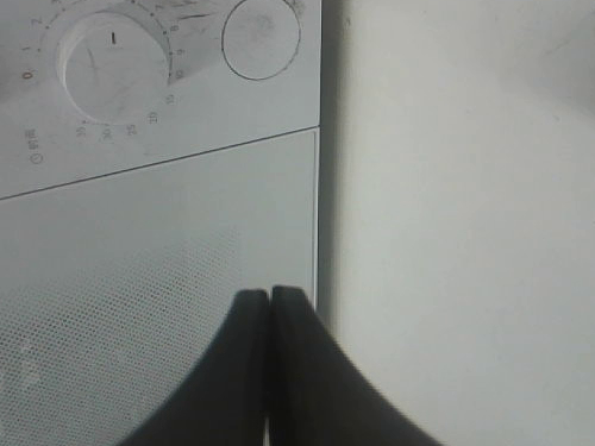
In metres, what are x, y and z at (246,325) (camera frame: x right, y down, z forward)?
(-0.008, 0.017, 0.100)

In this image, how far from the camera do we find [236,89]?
9.74 inches

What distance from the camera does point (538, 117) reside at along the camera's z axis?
0.607ft

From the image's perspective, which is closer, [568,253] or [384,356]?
[568,253]

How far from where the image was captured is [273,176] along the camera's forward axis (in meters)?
0.280

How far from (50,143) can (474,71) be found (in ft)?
0.513

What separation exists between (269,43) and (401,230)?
10.0 centimetres

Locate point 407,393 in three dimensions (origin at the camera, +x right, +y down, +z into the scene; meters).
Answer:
(0.053, 0.083, 0.302)

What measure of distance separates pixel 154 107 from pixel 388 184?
4.27 inches

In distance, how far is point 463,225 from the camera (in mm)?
230

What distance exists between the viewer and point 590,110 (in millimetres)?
168

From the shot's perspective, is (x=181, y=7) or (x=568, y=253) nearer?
(x=568, y=253)

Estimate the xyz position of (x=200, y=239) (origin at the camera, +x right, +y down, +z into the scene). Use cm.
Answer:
(-4.6, 0.8, 27.8)

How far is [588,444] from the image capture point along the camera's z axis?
20.2cm

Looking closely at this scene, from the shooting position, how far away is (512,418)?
234 millimetres

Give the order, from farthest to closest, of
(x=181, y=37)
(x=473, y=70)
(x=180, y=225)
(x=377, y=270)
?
(x=377, y=270) → (x=180, y=225) → (x=181, y=37) → (x=473, y=70)

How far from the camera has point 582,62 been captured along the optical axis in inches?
6.56

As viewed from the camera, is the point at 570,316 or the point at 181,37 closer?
the point at 570,316

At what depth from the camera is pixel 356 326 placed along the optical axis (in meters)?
0.333

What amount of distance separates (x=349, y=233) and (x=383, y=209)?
4.0 cm

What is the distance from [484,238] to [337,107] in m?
0.106

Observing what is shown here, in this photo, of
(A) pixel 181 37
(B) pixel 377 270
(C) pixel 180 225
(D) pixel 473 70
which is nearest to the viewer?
(D) pixel 473 70

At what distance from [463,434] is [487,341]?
56 mm
